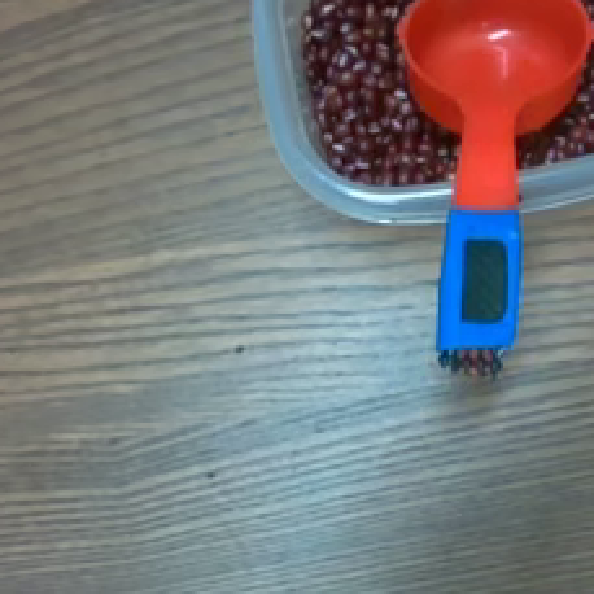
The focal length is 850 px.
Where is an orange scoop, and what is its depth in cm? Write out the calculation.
Position in the image: (496, 29)
Opposite edges: (400, 40), (555, 119)
Size in pixels = √((555 - 400)² + (119 - 40)²) = 174 px
Actual size ≈ 6.1 cm
Distance from the camera = focal length · actual size / size in pixels = 850 · 6.1 / 174 = 29.8 cm
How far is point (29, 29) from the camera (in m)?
0.362
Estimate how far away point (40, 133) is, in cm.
35.6
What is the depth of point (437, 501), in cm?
32.8
